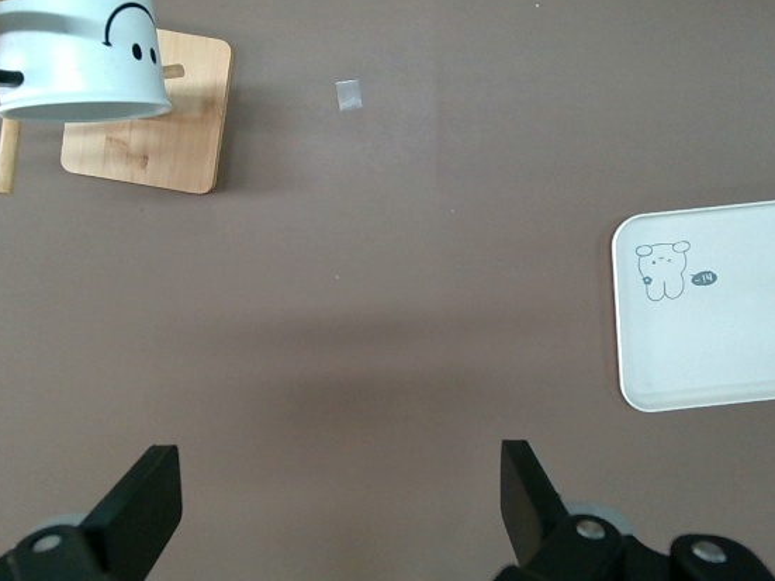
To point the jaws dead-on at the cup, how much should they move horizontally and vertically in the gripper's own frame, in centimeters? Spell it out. left by fifteen centimetres, then up by sixteen centimetres
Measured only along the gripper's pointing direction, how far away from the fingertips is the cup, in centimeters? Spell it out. thirteen centimetres
